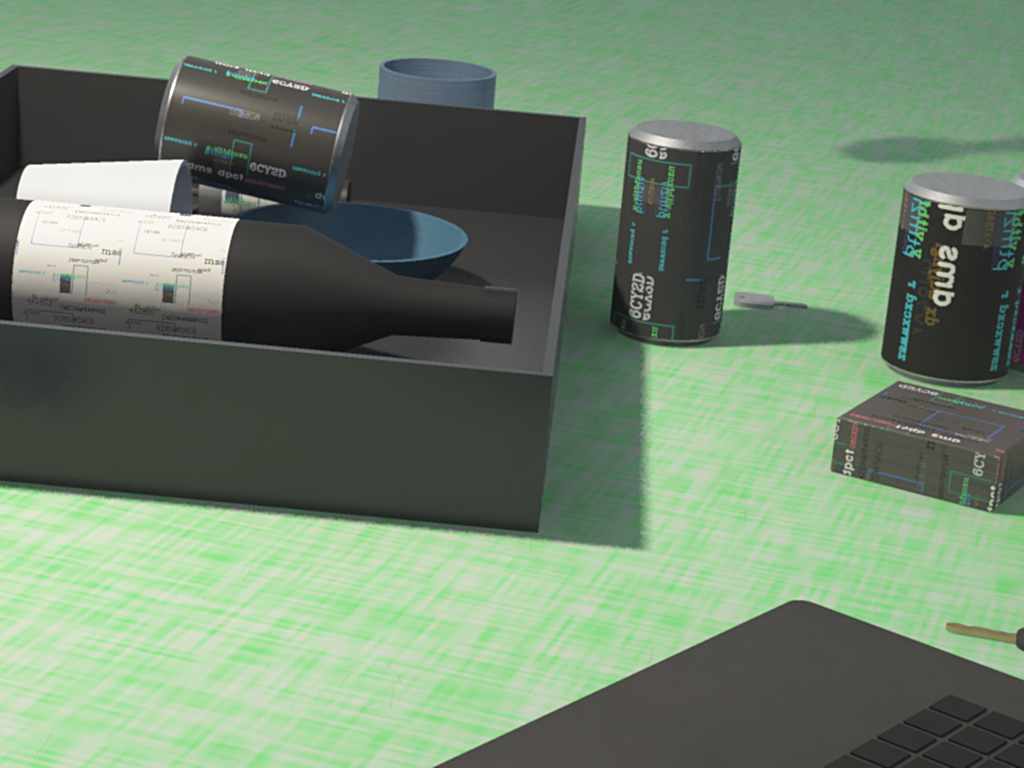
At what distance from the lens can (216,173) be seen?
4.548ft

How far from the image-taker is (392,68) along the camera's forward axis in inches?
67.28

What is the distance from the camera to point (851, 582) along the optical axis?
103.5 cm

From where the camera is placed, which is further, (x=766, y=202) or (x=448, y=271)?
(x=766, y=202)

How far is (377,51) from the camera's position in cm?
222.1

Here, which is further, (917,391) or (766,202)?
(766,202)

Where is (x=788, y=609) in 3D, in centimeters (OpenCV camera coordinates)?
(11.5, 9.4, 96.9)

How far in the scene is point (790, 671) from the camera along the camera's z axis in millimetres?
910

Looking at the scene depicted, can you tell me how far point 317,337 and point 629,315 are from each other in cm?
21.9

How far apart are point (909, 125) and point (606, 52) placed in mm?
367

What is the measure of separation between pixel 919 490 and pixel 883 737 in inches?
12.23

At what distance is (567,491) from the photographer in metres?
1.116

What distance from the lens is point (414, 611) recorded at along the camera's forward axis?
3.167 feet

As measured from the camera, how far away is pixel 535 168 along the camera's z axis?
1.618 m

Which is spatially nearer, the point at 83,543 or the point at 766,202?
the point at 83,543

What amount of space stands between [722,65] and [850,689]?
147.4cm

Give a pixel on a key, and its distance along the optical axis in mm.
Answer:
[762,301], 1462 mm

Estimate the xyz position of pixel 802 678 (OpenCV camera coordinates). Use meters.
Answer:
(0.112, 0.114, 0.904)
